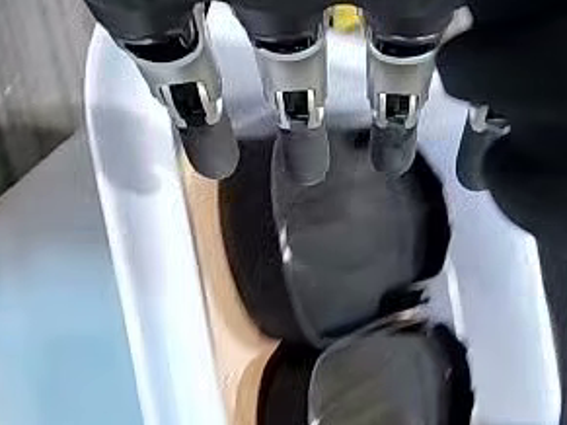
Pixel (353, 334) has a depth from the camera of 372 mm.
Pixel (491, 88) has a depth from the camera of 63 mm.
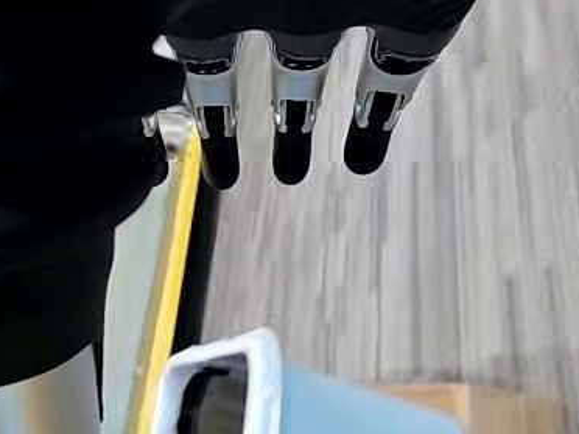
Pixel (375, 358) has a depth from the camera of 960 mm.
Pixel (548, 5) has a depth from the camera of 836 mm.
